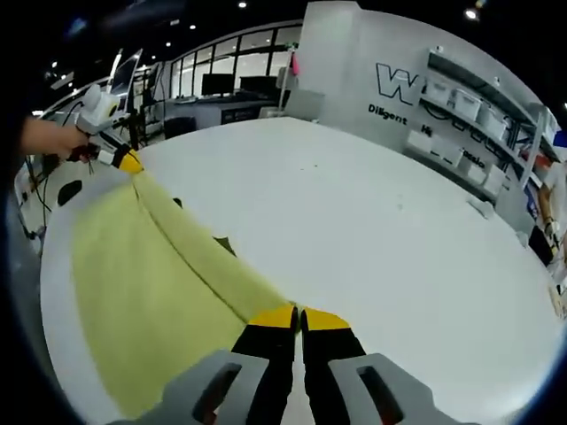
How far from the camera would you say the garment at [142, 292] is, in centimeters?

The camera is 12.6 centimeters from the garment at [142, 292].

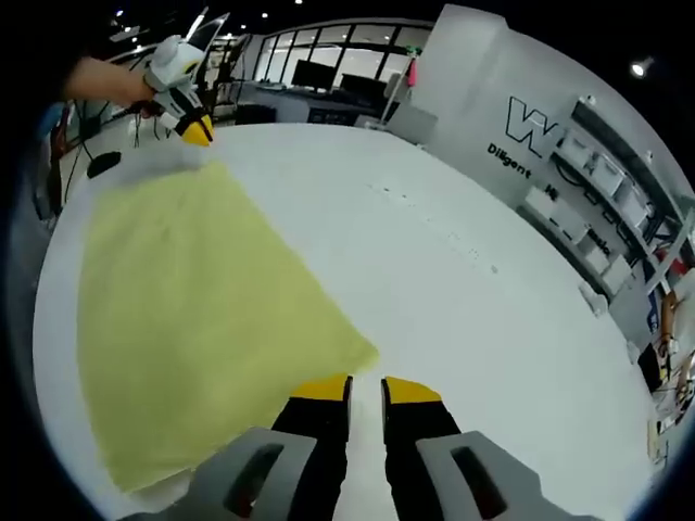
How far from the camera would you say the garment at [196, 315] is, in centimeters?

The camera is 13.6 centimeters from the garment at [196, 315].

